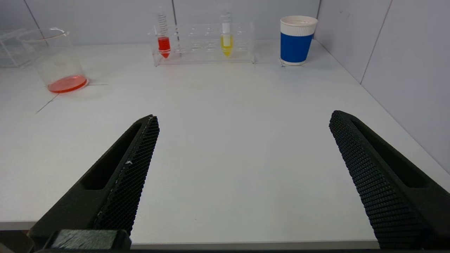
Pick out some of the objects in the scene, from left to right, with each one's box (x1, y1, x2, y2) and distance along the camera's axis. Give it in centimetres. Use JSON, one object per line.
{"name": "clear plastic cup", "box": [18, 27, 88, 93], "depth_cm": 40.6}
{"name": "clear test tube rack", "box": [149, 23, 255, 66], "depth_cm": 60.3}
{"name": "test tube", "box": [158, 7, 171, 58], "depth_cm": 52.3}
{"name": "test tube", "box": [220, 5, 233, 58], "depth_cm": 50.8}
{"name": "blue white paper cup", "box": [280, 16, 318, 65], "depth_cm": 46.6}

